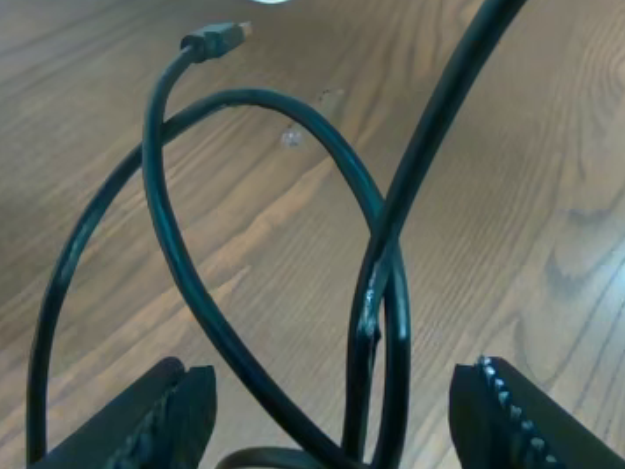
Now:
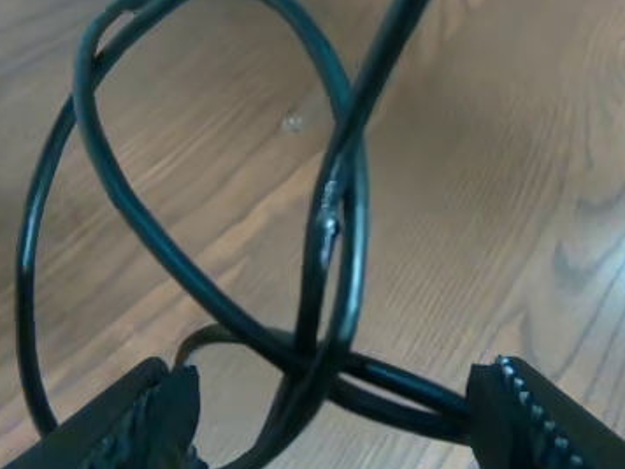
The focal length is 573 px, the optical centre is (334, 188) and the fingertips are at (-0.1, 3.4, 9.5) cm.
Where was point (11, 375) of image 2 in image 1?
[21, 382]
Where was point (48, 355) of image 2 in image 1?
[58, 359]
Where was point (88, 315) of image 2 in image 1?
[96, 321]
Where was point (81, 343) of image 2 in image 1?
[89, 347]
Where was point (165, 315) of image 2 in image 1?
[168, 322]
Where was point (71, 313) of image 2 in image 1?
[79, 319]
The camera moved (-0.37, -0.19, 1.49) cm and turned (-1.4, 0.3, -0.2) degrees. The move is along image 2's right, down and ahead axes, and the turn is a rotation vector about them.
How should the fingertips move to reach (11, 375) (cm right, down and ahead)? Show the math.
Same point in image 1: (21, 382)
Lens distortion: small
Corrected for the turn = (21, 382) rotated by (1.4, -0.3, 0.2) degrees = (19, 366)
Shift in y = 366 - 375 = -9 px, too small to triangulate
Depth ≈ 29.4 cm
Right of the camera ≈ -16.8 cm
Down from the camera ≈ 9.7 cm
From the fingertips = (right, down, depth) - fingertips = (-16.8, 9.7, 29.4) - (-0.1, 3.4, 9.5) = (-16.7, 6.3, 19.9) cm
Is that point where the fingertips would close? no
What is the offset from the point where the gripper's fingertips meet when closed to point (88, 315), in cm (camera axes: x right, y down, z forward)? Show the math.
Same point in image 1: (96, 321)
Lens distortion: small
Corrected for the turn = (96, 321) rotated by (1.4, -0.3, 0.2) degrees = (93, 306)
Shift in y = 306 - 315 = -9 px, too small to triangulate
Depth ≈ 32.1 cm
Right of the camera = (x - centre x) · depth / focal length = (88 - 334) · 32.1 / 573 = -13.8 cm
Down from the camera = (y - centre y) · depth / focal length = (315 - 188) · 32.1 / 573 = 7.1 cm
From the fingertips = (right, down, depth) - fingertips = (-13.8, 7.1, 32.1) - (-0.1, 3.4, 9.5) = (-13.7, 3.7, 22.6) cm
Is that point where the fingertips would close? no
